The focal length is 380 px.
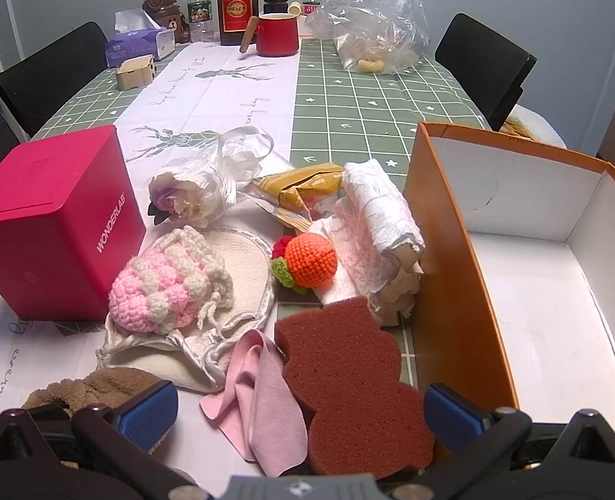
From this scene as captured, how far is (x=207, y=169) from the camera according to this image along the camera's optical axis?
312 mm

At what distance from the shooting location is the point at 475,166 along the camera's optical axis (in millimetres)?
307

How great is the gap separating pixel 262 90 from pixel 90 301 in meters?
0.47

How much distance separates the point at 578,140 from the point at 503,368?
1509 mm

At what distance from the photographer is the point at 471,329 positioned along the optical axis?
0.17 meters

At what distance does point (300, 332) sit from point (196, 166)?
175 millimetres

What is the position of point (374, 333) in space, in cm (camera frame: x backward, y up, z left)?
(-23.3, -5.1, -4.2)

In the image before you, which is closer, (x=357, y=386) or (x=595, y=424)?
(x=595, y=424)

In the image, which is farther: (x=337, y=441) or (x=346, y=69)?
(x=346, y=69)

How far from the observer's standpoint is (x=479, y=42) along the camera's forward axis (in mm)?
690

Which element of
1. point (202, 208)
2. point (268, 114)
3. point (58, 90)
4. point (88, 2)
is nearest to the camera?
point (202, 208)

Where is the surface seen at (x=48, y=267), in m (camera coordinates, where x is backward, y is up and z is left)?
(-0.232, -0.008, 0.187)

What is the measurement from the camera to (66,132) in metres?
0.54

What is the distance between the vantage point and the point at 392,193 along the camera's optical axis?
27.1cm

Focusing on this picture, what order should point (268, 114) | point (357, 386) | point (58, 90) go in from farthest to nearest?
point (58, 90), point (268, 114), point (357, 386)

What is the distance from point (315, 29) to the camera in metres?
0.69

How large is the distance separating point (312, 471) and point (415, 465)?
61mm

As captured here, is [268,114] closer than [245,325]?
No

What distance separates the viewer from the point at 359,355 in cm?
22.3

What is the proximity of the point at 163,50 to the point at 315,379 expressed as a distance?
2.831 ft

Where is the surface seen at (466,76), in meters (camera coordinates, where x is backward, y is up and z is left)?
(-0.717, 0.382, -0.339)

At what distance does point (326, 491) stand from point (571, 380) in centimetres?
29.8

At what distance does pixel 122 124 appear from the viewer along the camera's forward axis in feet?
1.75
